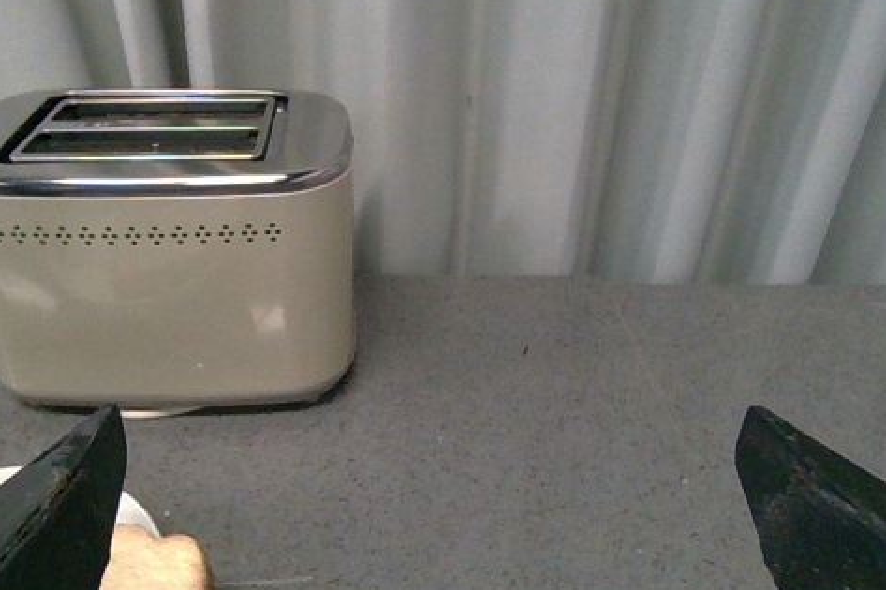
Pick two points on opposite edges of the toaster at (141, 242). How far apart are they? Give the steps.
Physical span: about 22.2 cm
Opposite edges: (141, 90), (141, 409)
Span in the image = 409 - 90 = 319 px
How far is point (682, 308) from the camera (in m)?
0.626
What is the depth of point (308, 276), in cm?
45.5
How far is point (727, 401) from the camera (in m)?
0.523
